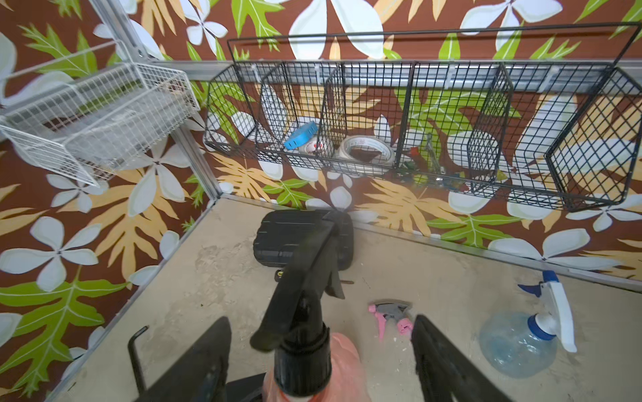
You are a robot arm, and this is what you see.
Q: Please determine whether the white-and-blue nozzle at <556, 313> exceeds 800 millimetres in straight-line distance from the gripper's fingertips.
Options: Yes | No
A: No
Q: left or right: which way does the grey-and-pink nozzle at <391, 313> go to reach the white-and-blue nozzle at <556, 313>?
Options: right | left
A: right
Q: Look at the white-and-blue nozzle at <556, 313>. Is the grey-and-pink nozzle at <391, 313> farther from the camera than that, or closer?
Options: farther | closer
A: farther
